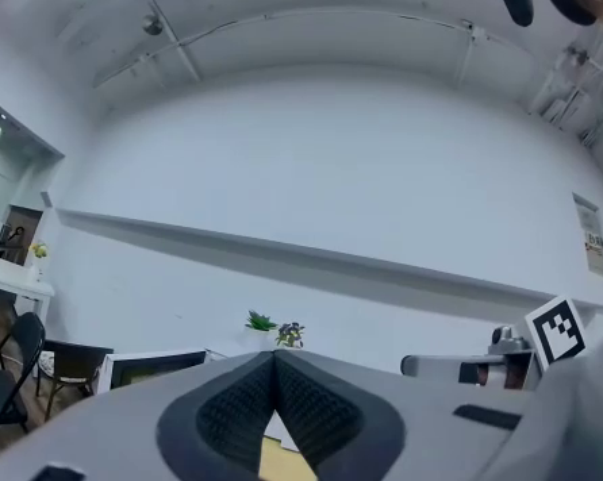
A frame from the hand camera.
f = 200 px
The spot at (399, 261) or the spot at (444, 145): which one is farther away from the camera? spot at (444, 145)
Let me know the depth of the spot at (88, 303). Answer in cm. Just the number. 107.7
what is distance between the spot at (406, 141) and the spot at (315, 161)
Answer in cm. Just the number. 51.8
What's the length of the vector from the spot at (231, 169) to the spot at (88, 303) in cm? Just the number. 159.8
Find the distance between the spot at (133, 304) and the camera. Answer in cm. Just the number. 103.4
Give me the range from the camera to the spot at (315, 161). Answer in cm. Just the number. 103.3
